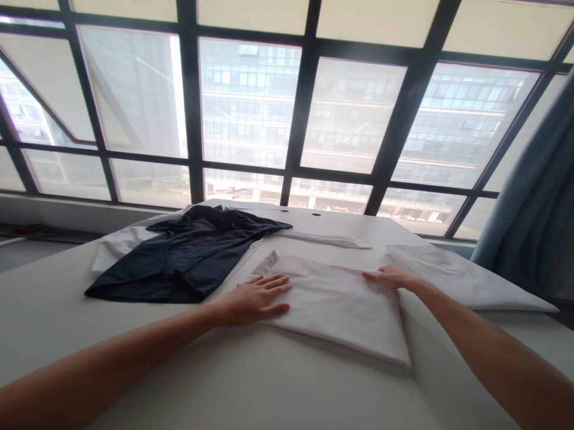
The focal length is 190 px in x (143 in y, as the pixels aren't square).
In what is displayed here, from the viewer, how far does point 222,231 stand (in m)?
0.728

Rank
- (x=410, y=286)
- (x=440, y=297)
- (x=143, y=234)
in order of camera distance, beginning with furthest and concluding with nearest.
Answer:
(x=143, y=234) → (x=410, y=286) → (x=440, y=297)

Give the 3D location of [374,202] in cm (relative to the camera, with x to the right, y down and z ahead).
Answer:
(82.7, -16.2, 175.7)

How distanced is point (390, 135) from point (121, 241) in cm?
183.4

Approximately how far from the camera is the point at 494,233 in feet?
4.955

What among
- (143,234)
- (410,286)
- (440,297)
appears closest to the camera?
(440,297)

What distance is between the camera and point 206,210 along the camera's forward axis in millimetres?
852

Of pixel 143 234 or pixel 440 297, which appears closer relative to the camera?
pixel 440 297

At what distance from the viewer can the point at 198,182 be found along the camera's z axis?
183.6 cm

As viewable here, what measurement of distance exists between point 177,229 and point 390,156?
1639mm

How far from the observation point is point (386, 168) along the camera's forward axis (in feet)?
5.139

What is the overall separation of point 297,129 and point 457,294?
1.578 m

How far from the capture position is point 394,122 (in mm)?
1453

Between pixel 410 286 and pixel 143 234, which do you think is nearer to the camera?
pixel 410 286

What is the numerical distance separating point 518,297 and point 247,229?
2.646ft

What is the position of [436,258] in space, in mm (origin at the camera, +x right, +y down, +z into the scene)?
(505, 195, 618)

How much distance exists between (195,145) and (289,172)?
0.831 metres

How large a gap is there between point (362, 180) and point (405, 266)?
1258 mm

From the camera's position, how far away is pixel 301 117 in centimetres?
148.2

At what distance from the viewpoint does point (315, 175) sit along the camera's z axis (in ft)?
5.268

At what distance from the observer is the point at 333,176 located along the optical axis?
1627 millimetres

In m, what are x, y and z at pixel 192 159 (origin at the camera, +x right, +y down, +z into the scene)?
(-0.787, -0.626, 1.659)
